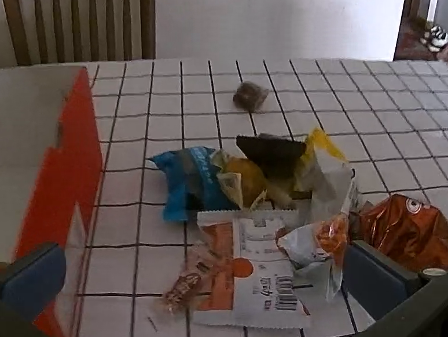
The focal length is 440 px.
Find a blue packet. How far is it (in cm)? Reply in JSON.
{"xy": [195, 190], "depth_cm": 33.5}
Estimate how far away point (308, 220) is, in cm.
33.5
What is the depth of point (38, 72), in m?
0.337
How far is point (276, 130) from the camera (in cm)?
44.4
